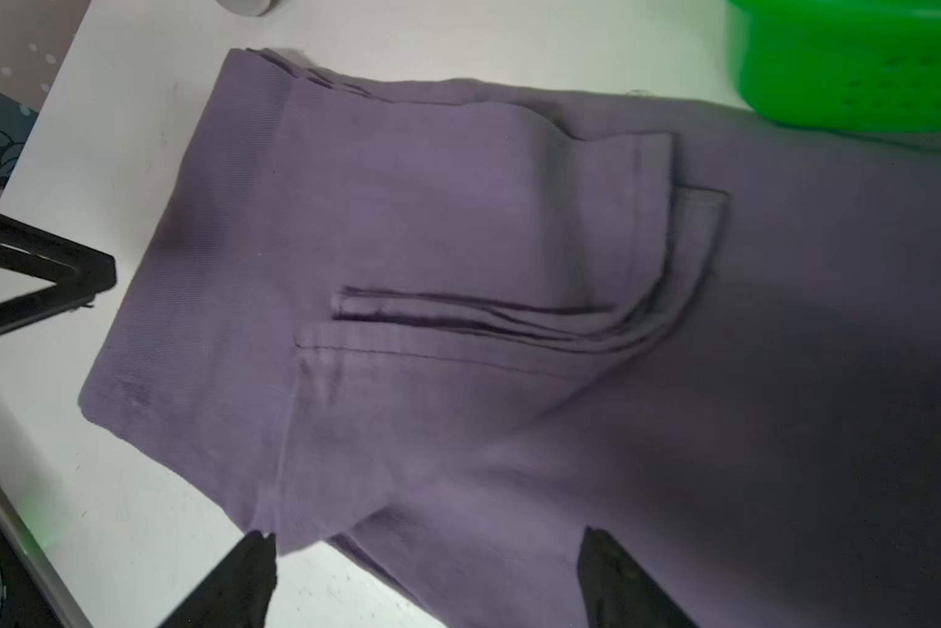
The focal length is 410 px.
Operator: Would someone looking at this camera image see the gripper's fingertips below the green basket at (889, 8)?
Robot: Yes.
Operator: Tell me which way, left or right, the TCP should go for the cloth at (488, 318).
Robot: Right.
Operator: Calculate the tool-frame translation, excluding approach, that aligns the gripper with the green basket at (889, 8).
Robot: 9.8cm to the right; 10.3cm up.
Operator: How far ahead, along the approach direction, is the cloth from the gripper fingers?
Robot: Approx. 11.3cm.
